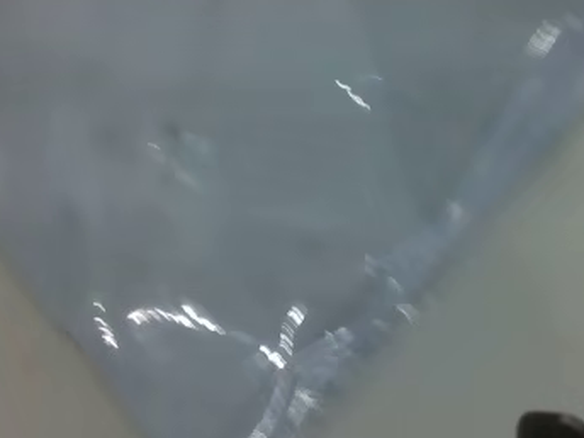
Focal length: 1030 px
[request] Distance from camera to the point at (343,21): does it exceed 200mm? (Y/N)
[reply] Y
[request] Does the gap between the lens and the point at (258,182) exceed 100mm? (Y/N)
[reply] Y
[request] Say the depth of the point at (303,129). No need to be exact.
[reply] about 320mm
[request] Would you say the point at (174,253) is behind the point at (525,330), depth-wise, from the camera's view? (Y/N)
[reply] Y
